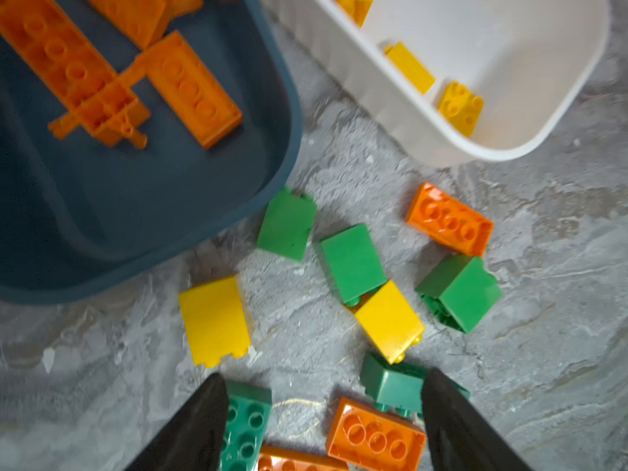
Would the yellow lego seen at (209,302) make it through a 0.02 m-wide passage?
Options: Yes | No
No
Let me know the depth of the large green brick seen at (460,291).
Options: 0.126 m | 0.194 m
0.194 m
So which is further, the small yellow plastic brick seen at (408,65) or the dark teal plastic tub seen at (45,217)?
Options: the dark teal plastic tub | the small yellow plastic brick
the small yellow plastic brick
